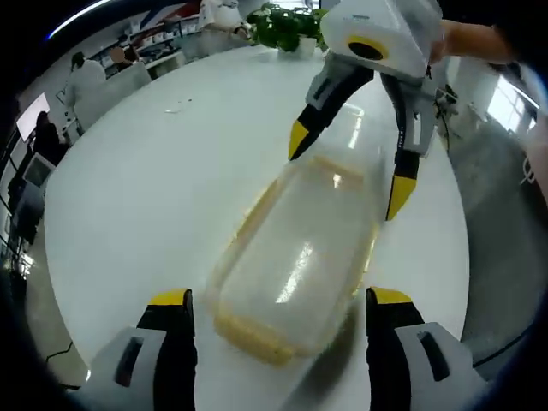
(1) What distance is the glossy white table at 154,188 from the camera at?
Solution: 19.2 cm
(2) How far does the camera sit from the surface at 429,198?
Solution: 19.1 cm
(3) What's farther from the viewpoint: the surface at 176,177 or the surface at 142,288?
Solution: The surface at 176,177
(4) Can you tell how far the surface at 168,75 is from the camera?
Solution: 59.1 cm
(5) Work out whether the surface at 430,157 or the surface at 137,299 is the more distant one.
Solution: The surface at 430,157
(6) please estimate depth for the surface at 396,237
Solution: 16.0 cm
